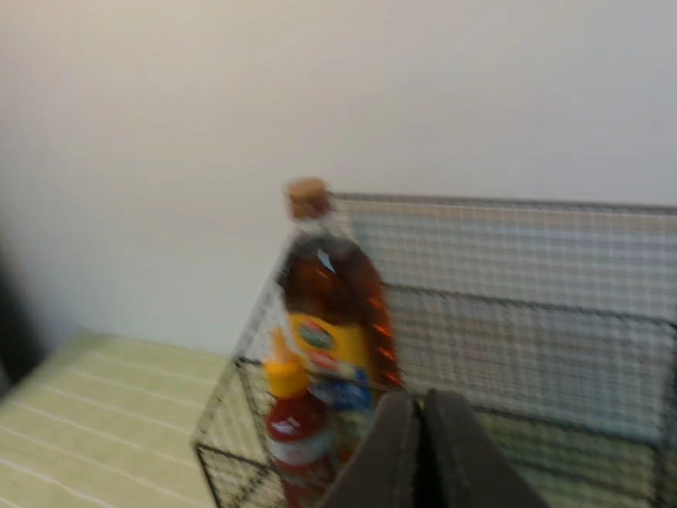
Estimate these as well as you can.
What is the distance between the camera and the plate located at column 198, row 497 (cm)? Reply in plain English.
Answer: I don't see a plate.
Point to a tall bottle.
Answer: column 333, row 312
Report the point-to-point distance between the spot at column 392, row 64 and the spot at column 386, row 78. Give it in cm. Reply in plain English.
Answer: 1.4 centimetres
